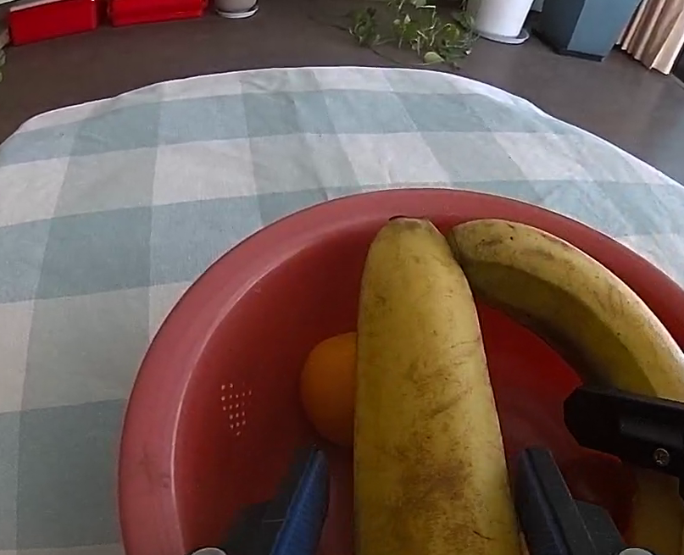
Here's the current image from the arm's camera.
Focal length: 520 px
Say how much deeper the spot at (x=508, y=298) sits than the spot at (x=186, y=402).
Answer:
2.7 centimeters
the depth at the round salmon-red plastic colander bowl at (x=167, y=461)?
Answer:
10.7 centimeters
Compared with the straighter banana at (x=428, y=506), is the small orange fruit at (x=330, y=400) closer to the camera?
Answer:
No
